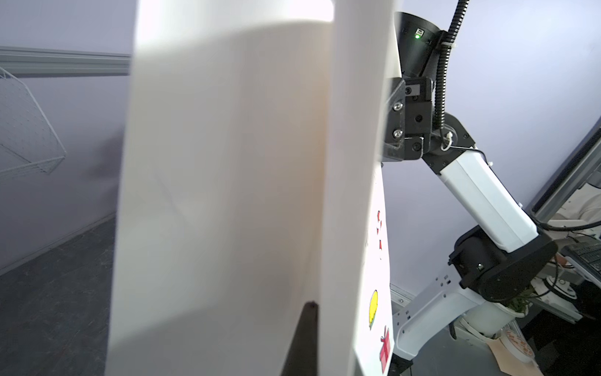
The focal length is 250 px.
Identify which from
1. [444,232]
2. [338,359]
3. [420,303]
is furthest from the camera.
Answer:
[444,232]

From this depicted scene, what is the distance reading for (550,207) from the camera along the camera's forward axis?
57.0 cm

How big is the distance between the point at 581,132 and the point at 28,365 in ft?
3.739

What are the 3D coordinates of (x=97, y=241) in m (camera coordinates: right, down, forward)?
(-0.489, 0.118, 0.638)

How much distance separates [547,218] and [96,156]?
1.104 meters

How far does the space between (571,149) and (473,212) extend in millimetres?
470

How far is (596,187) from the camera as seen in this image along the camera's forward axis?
1.720 ft

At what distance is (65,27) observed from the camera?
1.502 feet

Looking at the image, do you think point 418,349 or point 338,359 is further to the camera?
point 418,349

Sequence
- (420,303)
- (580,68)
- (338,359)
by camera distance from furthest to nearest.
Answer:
1. (580,68)
2. (420,303)
3. (338,359)

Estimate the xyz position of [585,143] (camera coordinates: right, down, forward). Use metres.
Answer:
(0.651, -0.096, 0.521)

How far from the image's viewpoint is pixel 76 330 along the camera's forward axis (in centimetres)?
48.8

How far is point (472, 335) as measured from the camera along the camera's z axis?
764 millimetres

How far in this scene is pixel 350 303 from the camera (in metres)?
0.070

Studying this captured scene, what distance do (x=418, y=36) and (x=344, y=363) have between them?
0.270m

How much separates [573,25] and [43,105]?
1058 mm

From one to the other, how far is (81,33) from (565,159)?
1.068m

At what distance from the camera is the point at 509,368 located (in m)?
0.701

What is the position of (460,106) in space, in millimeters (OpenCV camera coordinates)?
(394, -189, 576)

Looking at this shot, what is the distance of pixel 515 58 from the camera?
51.1cm

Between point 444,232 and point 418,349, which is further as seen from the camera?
point 444,232

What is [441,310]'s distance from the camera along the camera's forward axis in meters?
0.416

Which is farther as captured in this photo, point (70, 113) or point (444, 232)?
point (444, 232)
